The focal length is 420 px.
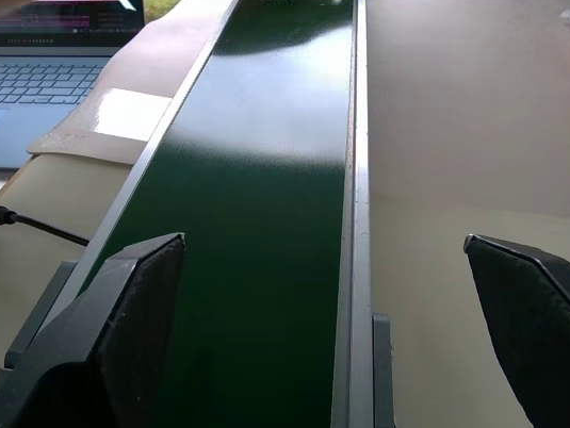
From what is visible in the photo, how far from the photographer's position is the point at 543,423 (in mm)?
71

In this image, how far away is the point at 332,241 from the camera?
0.14 meters

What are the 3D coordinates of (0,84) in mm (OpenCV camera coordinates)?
(-313, -143, 467)

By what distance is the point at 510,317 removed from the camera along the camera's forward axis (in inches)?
3.27

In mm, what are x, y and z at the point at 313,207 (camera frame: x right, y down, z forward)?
(10, -2, 145)

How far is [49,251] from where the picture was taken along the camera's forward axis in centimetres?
20.6

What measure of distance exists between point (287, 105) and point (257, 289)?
0.10m

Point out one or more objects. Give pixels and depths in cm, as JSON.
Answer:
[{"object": "green conveyor", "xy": [263, 184], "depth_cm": 15.3}]

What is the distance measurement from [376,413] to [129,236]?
93 mm

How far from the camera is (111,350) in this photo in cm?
6.2

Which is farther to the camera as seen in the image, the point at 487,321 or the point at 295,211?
the point at 295,211

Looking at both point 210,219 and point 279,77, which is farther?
point 279,77

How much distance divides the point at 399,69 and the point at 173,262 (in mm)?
284

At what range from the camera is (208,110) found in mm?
188

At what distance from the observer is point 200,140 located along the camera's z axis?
0.17 meters

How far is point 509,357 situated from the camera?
8.3cm
